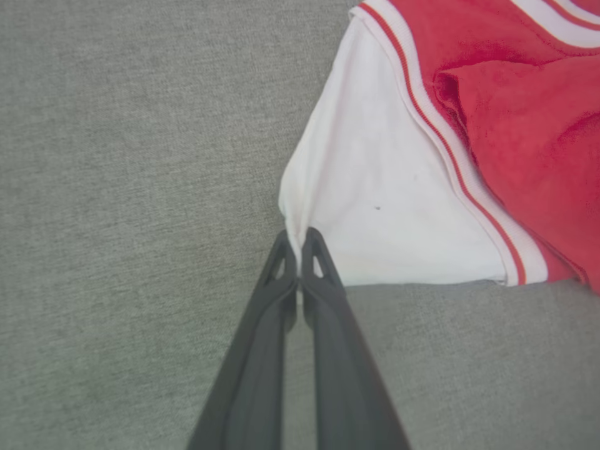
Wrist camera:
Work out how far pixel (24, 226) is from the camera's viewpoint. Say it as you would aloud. thirteen centimetres
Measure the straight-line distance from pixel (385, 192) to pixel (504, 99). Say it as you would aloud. eight centimetres
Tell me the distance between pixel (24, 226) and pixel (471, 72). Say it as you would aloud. twenty-two centimetres
